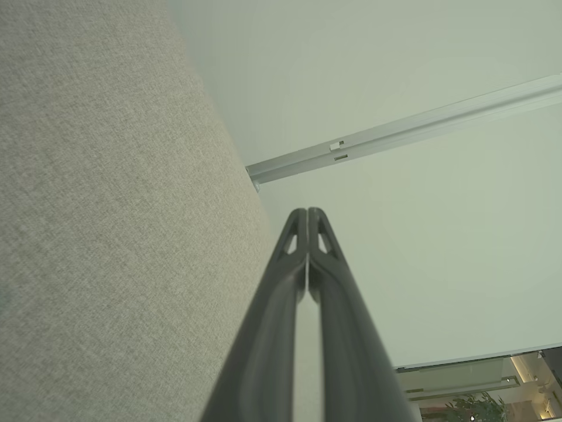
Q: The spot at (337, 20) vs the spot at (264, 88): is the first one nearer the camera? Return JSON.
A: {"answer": true}
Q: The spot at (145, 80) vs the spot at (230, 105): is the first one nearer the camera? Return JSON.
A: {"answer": true}
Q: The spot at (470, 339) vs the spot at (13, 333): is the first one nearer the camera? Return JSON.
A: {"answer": false}
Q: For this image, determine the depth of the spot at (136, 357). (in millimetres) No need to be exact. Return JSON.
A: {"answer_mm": 182}
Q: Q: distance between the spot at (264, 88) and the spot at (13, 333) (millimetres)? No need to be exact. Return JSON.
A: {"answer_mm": 629}
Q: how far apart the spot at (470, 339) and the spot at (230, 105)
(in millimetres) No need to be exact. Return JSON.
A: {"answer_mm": 1115}
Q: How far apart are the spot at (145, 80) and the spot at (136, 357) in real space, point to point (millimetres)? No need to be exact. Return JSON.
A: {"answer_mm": 216}
